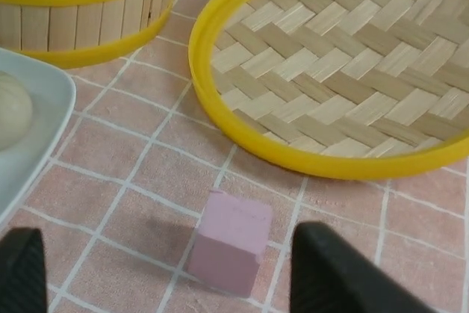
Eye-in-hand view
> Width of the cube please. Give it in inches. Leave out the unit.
1.3
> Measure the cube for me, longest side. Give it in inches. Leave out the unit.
1.9
